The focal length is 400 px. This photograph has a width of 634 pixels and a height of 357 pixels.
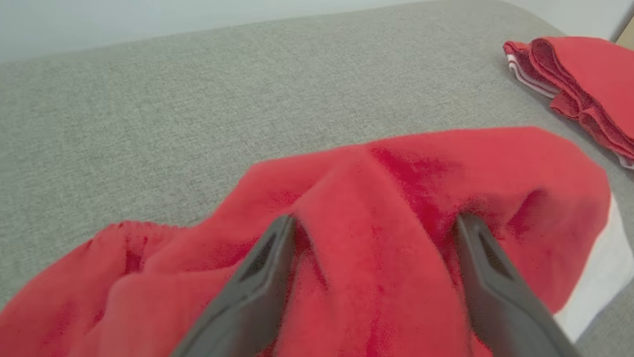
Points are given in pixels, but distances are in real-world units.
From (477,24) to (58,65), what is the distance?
1.259ft

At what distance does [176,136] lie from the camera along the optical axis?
0.769ft

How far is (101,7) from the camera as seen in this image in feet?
1.428

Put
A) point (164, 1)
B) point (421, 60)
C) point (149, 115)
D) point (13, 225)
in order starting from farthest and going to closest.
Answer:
point (164, 1)
point (421, 60)
point (149, 115)
point (13, 225)

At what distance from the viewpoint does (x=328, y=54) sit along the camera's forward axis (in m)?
0.326

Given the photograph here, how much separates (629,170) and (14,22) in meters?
0.551

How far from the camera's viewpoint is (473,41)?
385mm

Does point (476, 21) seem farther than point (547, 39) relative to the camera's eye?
Yes

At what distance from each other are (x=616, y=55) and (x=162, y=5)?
458mm

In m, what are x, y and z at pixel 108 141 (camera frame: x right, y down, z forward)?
(-0.110, -0.019, 0.226)

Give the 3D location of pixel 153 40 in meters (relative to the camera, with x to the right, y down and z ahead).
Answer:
(-0.122, -0.103, 0.324)

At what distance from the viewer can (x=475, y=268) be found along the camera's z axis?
0.265 ft

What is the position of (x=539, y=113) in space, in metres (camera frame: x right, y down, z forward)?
(0.180, -0.054, 0.305)

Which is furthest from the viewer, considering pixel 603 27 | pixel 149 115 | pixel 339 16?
pixel 603 27

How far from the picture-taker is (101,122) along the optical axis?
23.9cm

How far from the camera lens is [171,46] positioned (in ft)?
1.042

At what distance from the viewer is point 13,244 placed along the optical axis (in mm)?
176

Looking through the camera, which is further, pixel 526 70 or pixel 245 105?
pixel 526 70

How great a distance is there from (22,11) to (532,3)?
0.844 m

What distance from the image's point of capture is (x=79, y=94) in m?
0.258

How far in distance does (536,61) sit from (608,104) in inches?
2.61

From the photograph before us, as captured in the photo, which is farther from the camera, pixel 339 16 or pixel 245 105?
pixel 339 16

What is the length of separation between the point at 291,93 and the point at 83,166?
13.0cm
